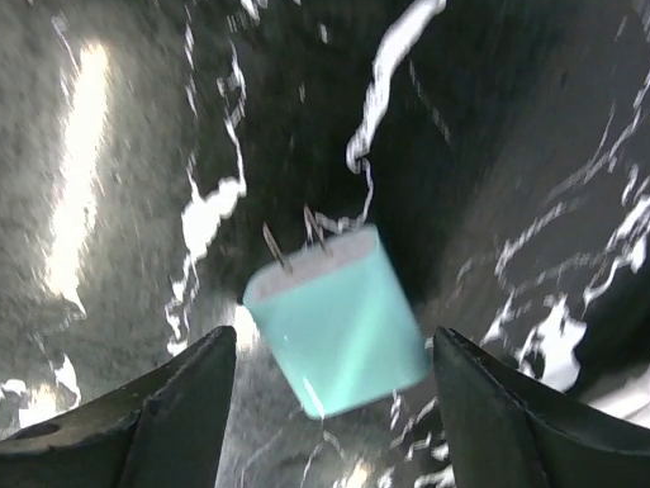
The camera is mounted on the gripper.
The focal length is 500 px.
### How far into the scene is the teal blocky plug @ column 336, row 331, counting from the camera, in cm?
Its depth is about 13.6 centimeters.

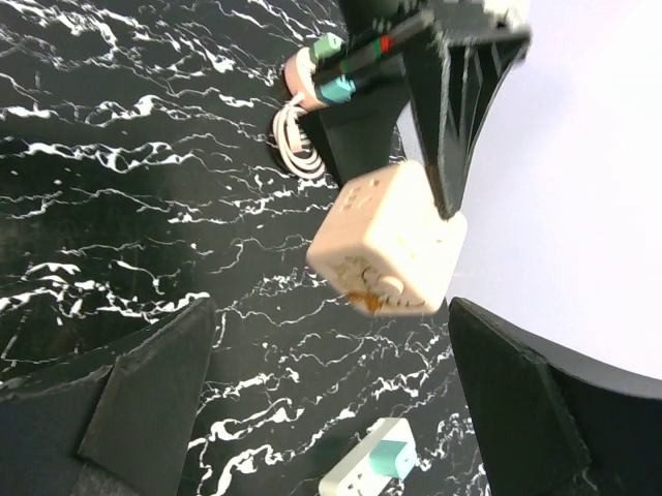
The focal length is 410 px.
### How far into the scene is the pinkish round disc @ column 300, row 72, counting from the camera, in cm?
Its depth is about 59.0 centimeters.

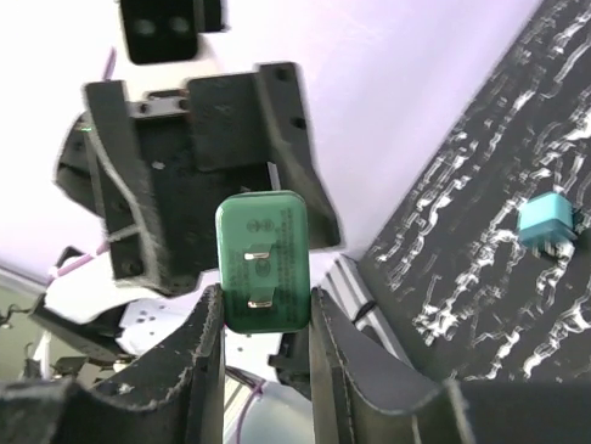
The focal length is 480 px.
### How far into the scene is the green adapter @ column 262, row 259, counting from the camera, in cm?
Its depth is about 13.6 centimeters.

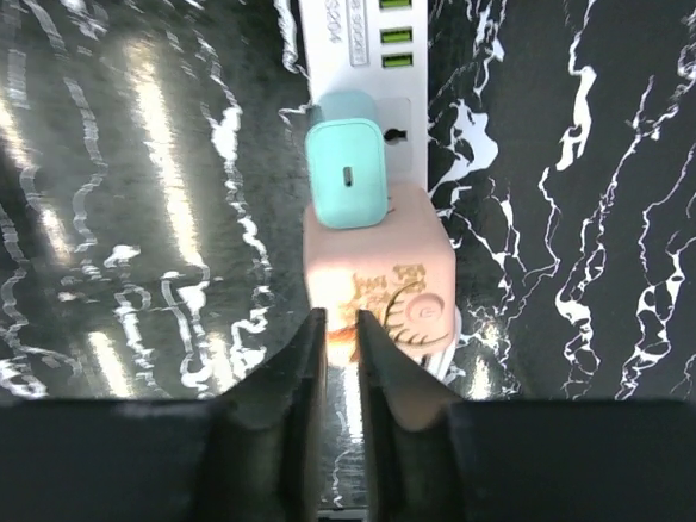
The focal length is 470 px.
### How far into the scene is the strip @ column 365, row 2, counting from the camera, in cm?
Its depth is about 17.5 centimeters.

